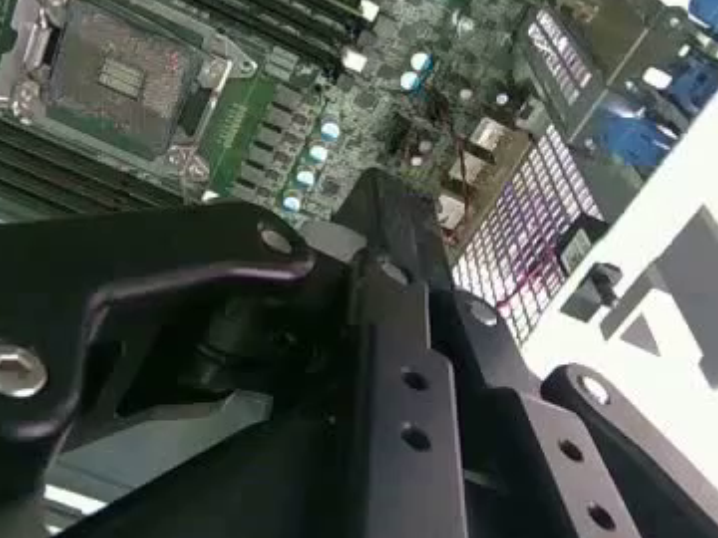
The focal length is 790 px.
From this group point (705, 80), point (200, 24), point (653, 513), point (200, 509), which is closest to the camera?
point (200, 509)

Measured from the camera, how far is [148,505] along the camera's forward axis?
0.071 m

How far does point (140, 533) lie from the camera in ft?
0.218

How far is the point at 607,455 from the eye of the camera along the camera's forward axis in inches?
4.27

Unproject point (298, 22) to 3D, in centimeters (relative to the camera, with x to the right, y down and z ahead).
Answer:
(-2.6, -10.3, 32.9)

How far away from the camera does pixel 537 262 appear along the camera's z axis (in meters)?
0.264

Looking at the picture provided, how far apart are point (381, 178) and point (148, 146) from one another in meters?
0.227

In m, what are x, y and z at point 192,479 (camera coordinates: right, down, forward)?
(-0.016, 0.020, 0.076)

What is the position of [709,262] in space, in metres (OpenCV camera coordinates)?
(0.140, -0.003, 0.318)

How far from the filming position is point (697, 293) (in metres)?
0.314

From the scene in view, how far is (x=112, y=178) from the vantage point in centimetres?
36.9

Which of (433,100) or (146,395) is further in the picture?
(433,100)

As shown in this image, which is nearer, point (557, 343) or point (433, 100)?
point (557, 343)

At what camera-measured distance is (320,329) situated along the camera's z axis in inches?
4.46

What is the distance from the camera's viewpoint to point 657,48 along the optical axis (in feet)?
0.738

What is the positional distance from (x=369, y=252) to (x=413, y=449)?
5.0 cm

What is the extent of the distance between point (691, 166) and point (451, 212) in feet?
0.507

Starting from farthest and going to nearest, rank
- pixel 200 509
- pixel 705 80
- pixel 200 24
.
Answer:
pixel 200 24, pixel 705 80, pixel 200 509

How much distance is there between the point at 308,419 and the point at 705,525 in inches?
1.97

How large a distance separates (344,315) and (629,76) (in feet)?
0.513

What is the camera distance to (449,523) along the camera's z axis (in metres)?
0.073

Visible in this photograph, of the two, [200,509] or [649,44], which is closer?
[200,509]

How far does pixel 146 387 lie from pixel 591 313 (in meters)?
0.154
